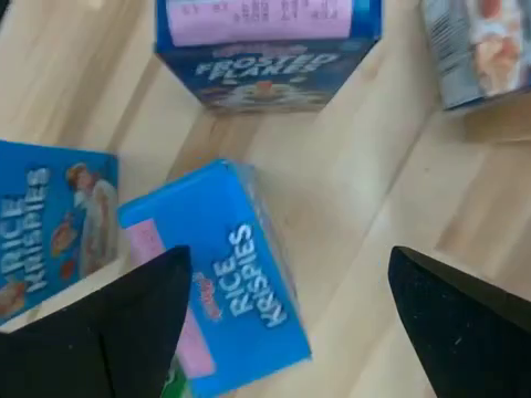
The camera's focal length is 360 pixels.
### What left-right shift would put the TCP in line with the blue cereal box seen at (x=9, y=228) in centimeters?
left 10.8 cm

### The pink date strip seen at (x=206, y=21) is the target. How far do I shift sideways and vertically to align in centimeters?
left 2.5 cm, up 6.8 cm

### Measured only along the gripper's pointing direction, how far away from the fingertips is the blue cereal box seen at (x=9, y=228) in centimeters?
approx. 3.2 cm

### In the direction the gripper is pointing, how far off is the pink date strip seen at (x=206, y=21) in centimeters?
approx. 2.1 cm

